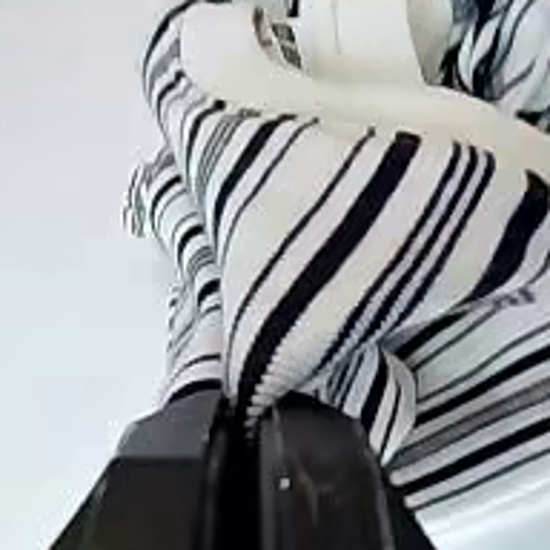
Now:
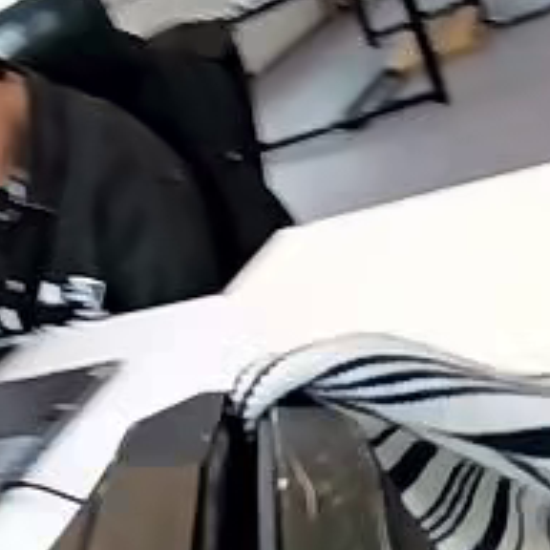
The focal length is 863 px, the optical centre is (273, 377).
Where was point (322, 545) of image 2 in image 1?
on the gripper
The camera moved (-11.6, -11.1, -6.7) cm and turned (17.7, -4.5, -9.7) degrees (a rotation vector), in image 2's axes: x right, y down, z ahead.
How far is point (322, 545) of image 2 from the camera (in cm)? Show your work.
Same point in image 1: it moves with the camera, so can't triangulate
Estimated depth ≈ 6.7 cm
